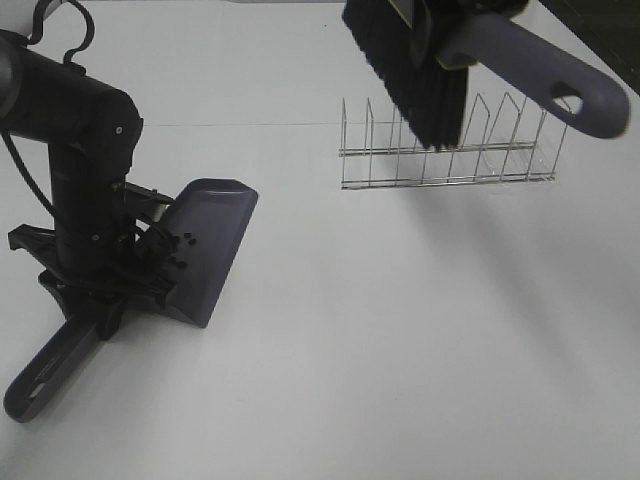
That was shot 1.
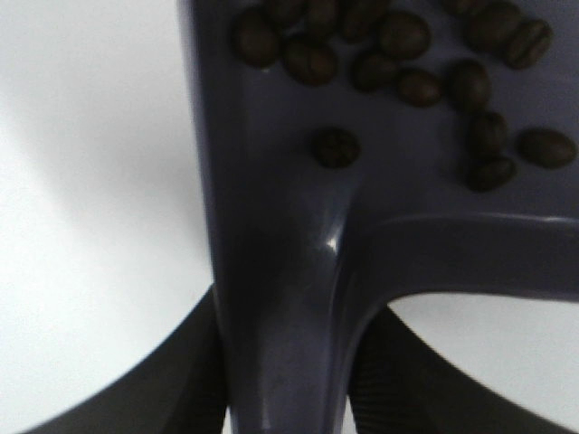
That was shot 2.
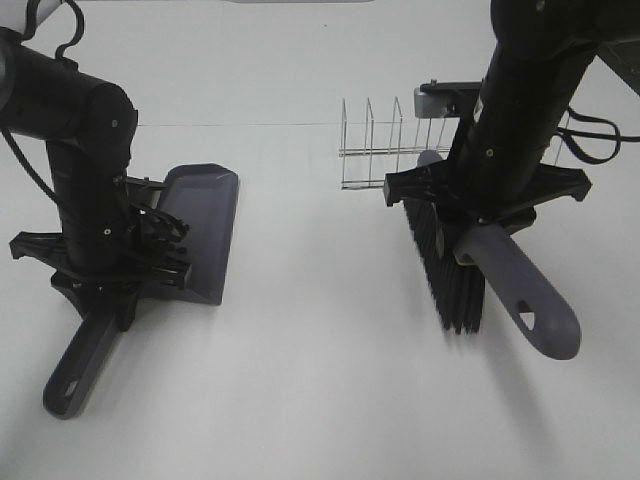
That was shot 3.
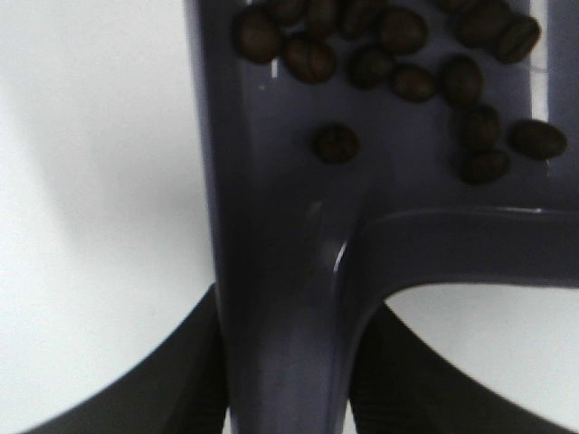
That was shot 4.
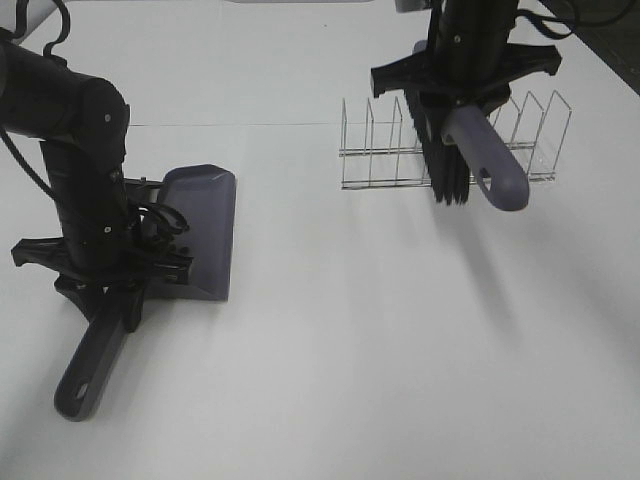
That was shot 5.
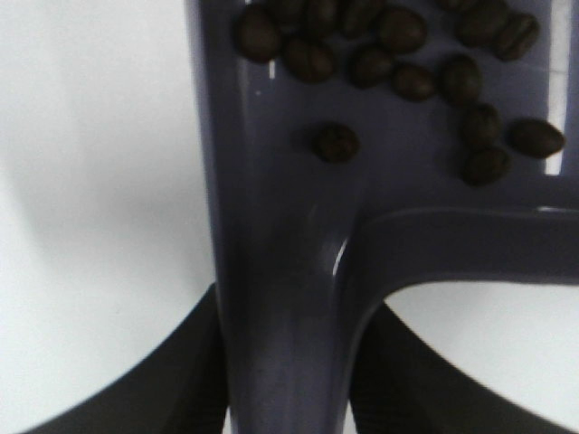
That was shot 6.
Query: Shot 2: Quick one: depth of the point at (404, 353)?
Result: It's roughly 0.083 m from the lens.
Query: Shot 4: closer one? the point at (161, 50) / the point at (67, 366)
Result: Looks like the point at (161, 50).
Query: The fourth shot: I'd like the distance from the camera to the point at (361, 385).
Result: Roughly 0.100 m.
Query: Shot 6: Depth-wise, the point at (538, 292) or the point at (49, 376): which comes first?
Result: the point at (538, 292)
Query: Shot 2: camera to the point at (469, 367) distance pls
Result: That's 0.150 m.
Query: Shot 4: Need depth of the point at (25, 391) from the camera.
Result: 0.181 m, roughly.
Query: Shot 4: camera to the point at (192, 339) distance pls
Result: Estimated at 0.087 m.
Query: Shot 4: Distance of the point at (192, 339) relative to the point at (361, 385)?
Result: I get 0.040 m.
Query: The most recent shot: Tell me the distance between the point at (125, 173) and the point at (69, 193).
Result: Around 0.018 m.
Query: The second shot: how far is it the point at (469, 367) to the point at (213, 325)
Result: Just about 0.100 m.
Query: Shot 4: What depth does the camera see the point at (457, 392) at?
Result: About 0.070 m.
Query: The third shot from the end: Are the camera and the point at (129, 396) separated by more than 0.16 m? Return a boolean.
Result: false
